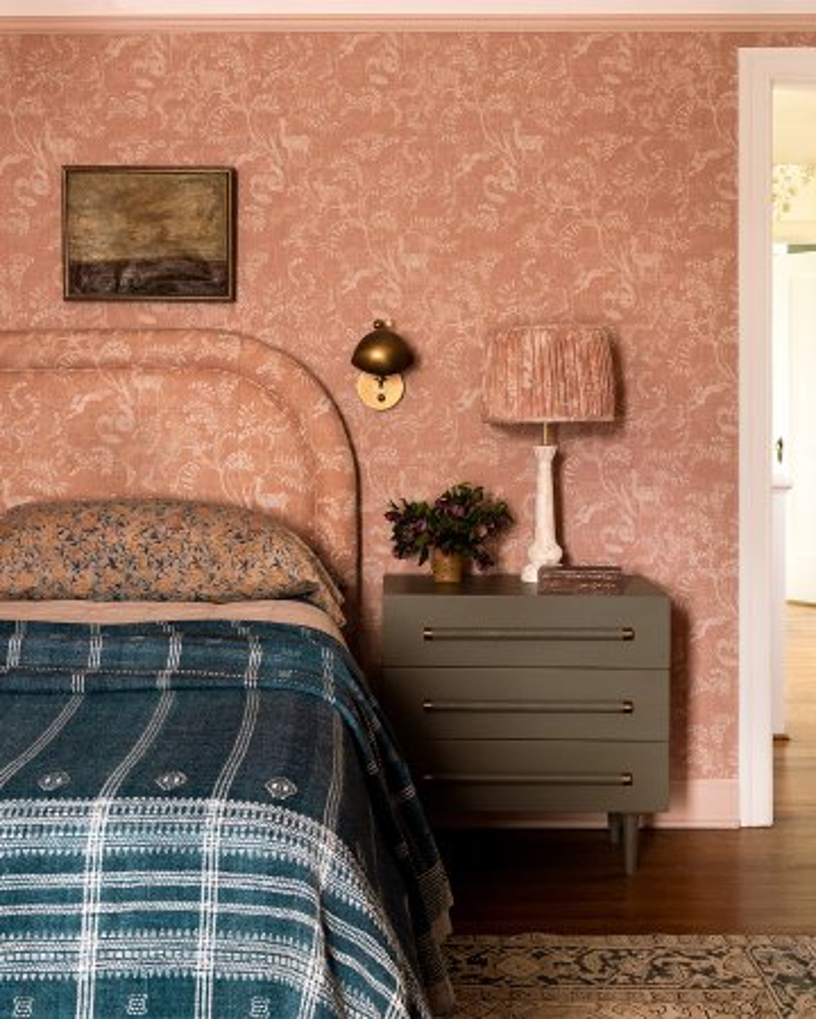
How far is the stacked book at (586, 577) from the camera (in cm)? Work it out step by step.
Endpoints: (538, 578), (623, 580)
True size ≈ 21.2 cm
Size in pixels = √((623 - 538)² + (580 - 578)²) = 85 px
Focal length ≈ 1360 px
Depth = focal length × true size / size in pixels = 1360 × 21.2 / 85 = 339.2 cm
